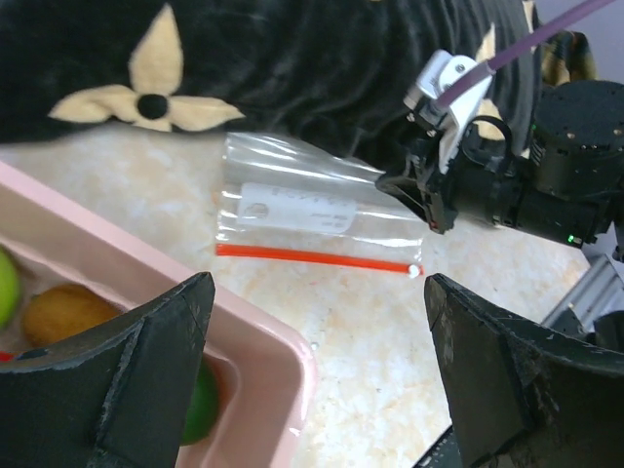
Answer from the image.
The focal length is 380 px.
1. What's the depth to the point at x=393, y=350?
17.4 in
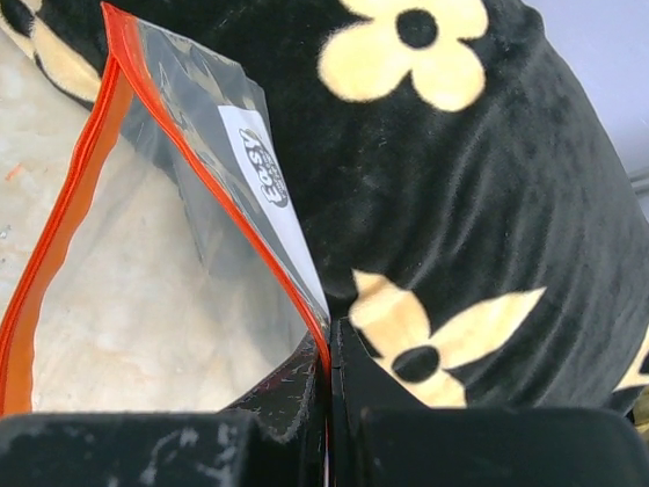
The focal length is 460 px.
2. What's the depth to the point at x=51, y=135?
13.8 in
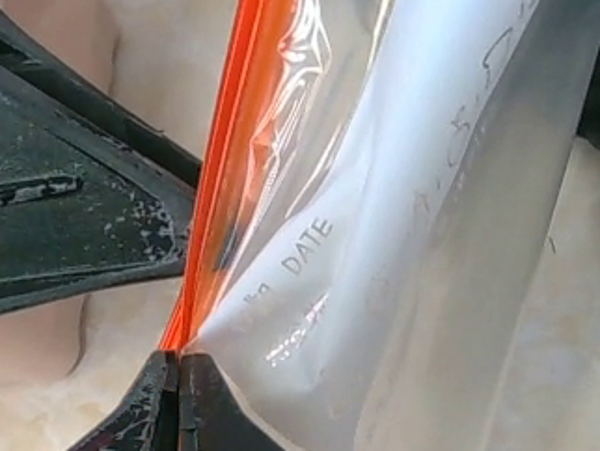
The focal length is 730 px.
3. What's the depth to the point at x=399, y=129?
5.6 in
